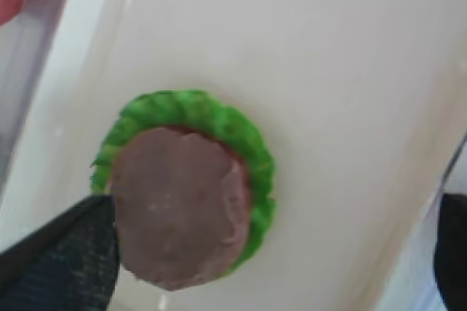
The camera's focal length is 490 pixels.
Question: Camera view: the tray at pixel x=355, y=102 left or right of the gripper?
Answer: right

Question: Work out how far the tray at pixel x=355, y=102 is from the camera's viewpoint. In millimetres, please.
Answer: roughly 277 millimeters

